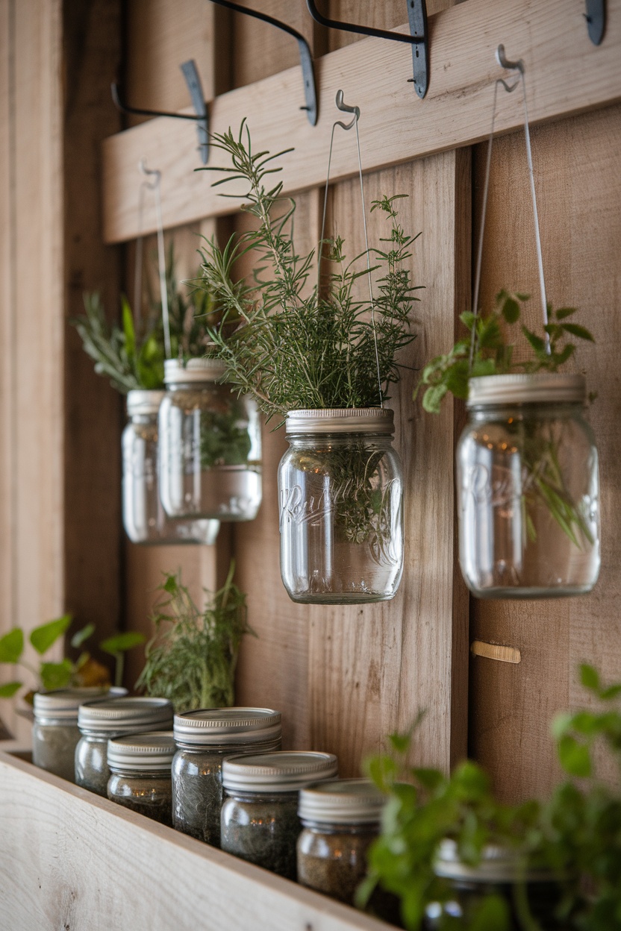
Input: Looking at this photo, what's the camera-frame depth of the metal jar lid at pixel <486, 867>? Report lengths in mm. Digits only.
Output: 903
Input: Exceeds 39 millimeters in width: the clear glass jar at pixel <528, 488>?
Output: Yep.
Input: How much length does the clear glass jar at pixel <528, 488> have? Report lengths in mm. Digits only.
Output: 134
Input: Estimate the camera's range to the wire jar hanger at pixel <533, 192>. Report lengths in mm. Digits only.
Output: 1059
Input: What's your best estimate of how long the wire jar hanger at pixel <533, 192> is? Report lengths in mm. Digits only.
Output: 211
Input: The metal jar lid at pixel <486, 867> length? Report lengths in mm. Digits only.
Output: 66
